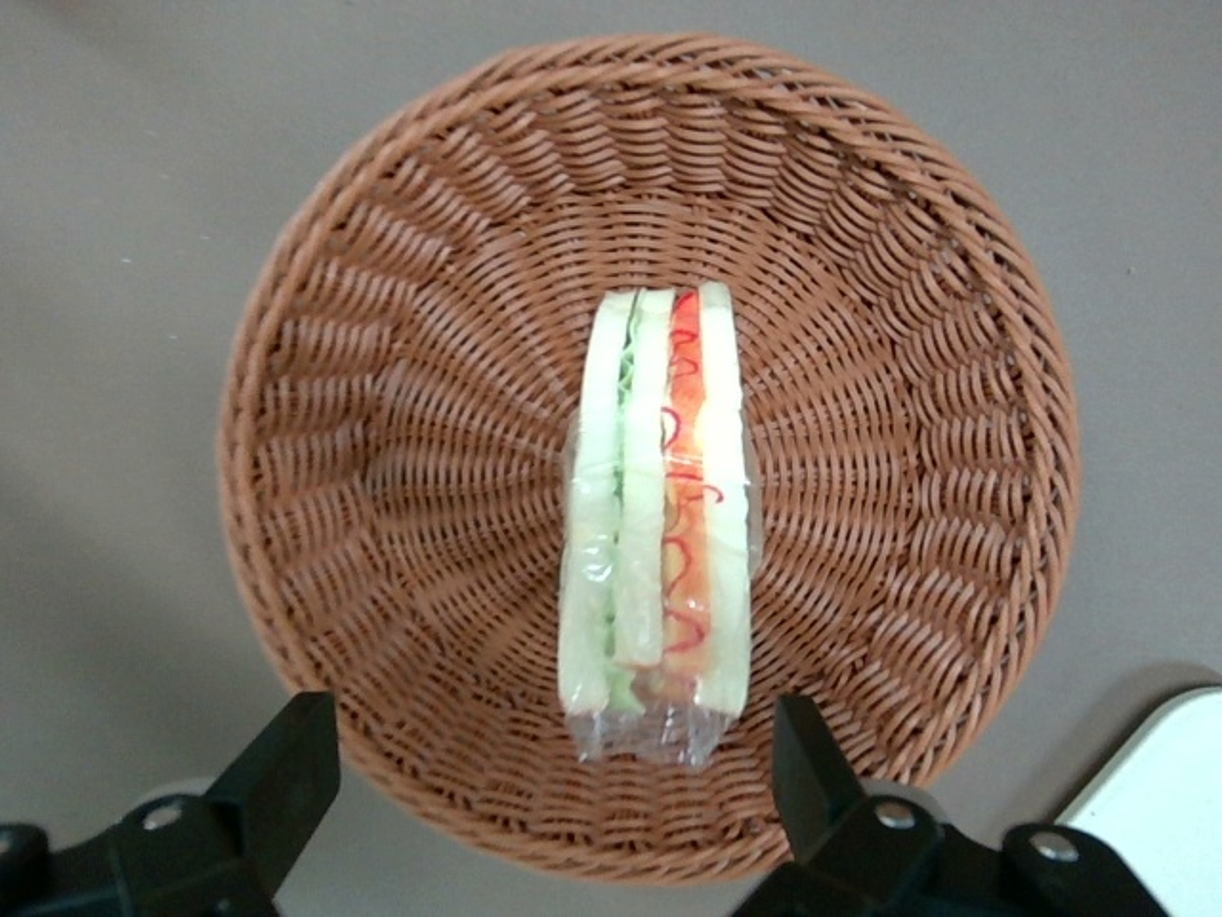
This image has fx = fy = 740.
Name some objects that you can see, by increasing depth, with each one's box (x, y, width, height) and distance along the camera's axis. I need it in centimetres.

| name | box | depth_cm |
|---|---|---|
| wrapped sandwich | [558, 283, 194, 483] | 18.4 |
| brown wicker basket | [220, 36, 859, 847] | 29.4 |
| white plastic object | [1058, 688, 164, 229] | 30.9 |

